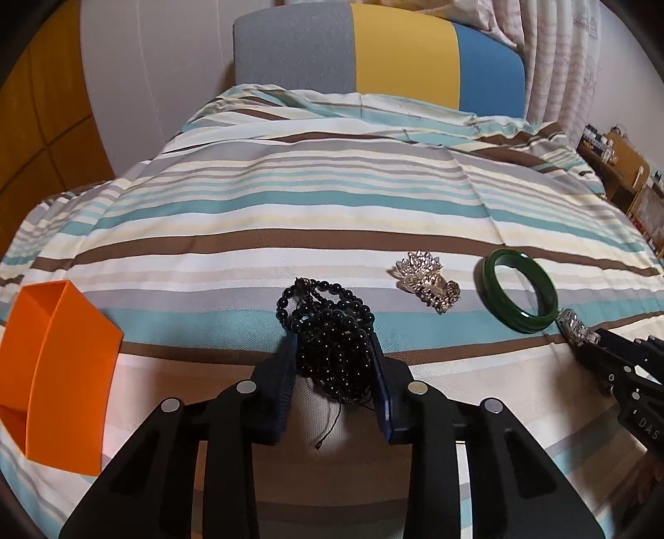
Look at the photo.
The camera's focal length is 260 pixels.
* **estimated 3D distance, the spot at pixel [253, 229] to the spot at pixel [505, 362]:** 190 mm.
* **distance from the spot at pixel [269, 308] to the spot at pixel [286, 100]:** 698 mm.
* **nearest pick (the spot at pixel [286, 100], the spot at pixel [253, 229]):** The spot at pixel [253, 229].
* **measured depth of the spot at pixel [505, 362]:** 119 mm.
* **measured depth of the spot at pixel [238, 338]:** 126 mm.
